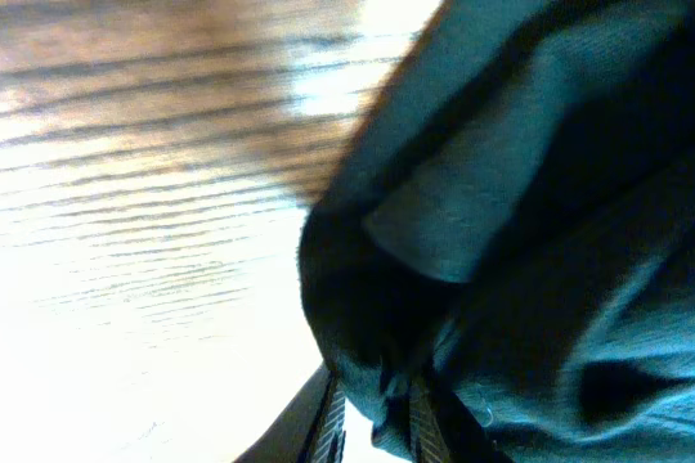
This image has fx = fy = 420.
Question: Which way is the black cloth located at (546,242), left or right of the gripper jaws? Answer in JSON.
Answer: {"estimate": "right"}

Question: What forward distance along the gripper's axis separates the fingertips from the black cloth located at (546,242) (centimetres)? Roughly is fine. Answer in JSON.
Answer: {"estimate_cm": 3}

